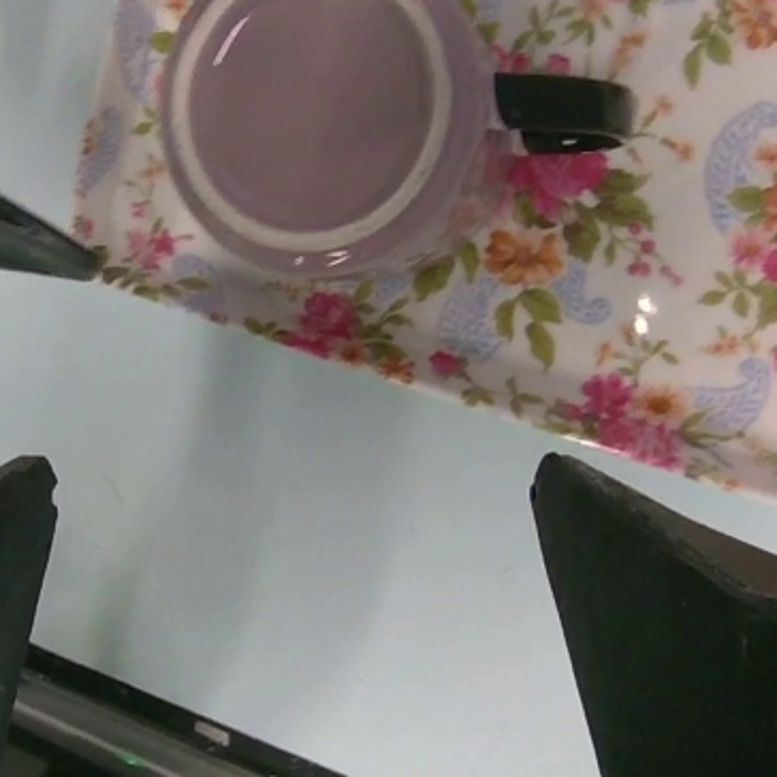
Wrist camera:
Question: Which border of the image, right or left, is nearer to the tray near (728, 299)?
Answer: right

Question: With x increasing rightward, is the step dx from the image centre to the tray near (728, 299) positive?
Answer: yes

